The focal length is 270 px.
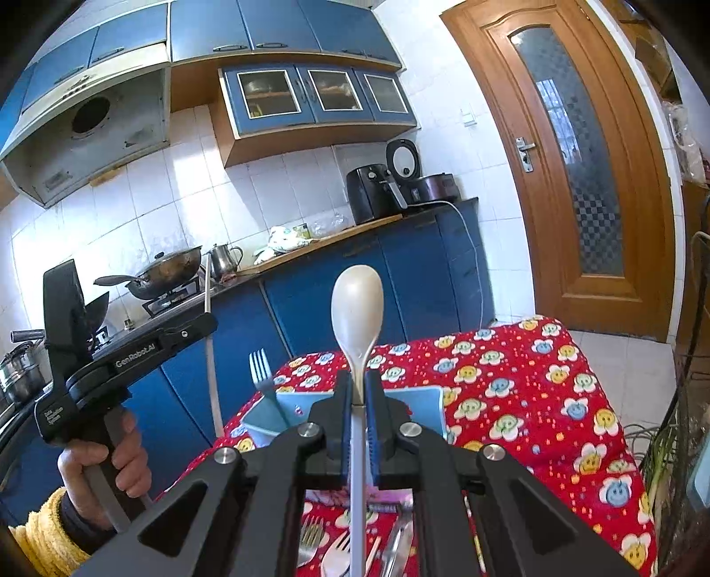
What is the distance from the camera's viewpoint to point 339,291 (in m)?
0.145

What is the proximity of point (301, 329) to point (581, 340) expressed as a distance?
136.2cm

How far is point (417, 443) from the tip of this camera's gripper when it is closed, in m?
0.059

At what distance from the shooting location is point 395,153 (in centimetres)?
139.6

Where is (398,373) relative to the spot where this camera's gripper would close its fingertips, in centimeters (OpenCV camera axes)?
(6.9, 7.0, 30.4)

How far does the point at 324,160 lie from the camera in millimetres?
1370

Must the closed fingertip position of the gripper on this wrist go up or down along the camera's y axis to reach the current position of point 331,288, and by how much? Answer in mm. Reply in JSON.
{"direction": "up", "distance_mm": 102}

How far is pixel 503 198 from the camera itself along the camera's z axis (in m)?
1.220

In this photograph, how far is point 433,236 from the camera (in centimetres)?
117.9

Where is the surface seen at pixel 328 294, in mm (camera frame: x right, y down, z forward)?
(-92, -47, 893)

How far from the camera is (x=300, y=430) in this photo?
0.079m

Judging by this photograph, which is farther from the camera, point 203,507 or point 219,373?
point 219,373

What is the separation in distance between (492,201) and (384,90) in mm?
893

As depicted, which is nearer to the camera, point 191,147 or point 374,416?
point 374,416

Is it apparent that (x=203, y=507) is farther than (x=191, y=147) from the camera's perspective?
No

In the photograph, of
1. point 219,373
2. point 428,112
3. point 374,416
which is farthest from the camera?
point 428,112

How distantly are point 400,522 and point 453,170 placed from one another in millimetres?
1635

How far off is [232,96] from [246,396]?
1153 millimetres

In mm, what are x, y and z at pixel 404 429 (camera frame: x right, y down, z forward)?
(16, 39, 80)

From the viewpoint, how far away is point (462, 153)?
126.8cm

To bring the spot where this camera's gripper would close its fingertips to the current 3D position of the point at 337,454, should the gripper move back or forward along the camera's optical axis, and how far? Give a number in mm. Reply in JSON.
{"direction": "back", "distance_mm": 57}

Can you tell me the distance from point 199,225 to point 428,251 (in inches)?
41.44

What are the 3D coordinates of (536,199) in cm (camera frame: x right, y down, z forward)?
(89.6, -53.8, 105.4)

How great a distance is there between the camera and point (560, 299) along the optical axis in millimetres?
1151

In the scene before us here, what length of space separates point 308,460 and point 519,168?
1.479 metres

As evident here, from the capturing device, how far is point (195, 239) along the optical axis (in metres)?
1.052

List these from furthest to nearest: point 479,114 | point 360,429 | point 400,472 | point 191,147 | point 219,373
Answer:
point 479,114, point 191,147, point 219,373, point 360,429, point 400,472
